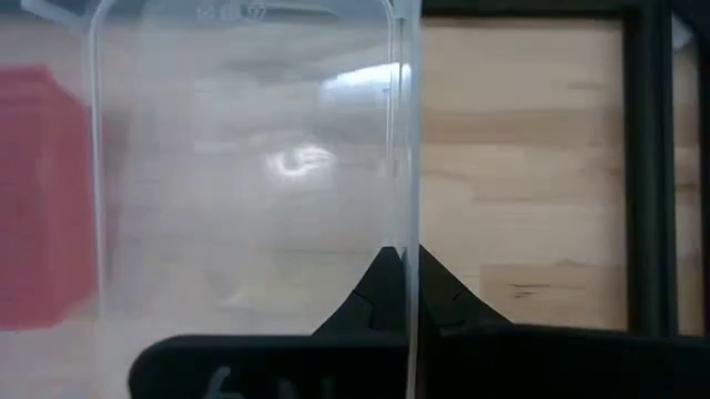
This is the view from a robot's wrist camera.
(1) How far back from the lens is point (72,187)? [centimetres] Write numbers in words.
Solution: Twenty-six centimetres.
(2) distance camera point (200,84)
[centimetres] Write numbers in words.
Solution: Twenty-seven centimetres.
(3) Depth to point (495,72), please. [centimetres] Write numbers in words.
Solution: Twenty-nine centimetres.
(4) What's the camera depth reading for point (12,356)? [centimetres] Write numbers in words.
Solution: Twenty-seven centimetres.
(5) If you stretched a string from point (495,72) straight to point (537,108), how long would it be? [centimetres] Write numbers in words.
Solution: Four centimetres.
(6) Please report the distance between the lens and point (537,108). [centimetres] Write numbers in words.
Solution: Twenty-eight centimetres.
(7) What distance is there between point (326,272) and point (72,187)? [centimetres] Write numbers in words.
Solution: Twenty centimetres.
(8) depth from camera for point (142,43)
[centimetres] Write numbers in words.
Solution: Twenty-eight centimetres.
